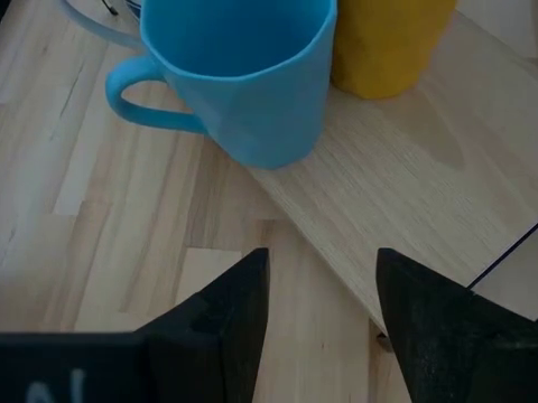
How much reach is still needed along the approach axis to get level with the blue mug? approx. 5.6 in
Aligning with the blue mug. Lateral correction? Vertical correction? 1.8 in to the left, 2.7 in up
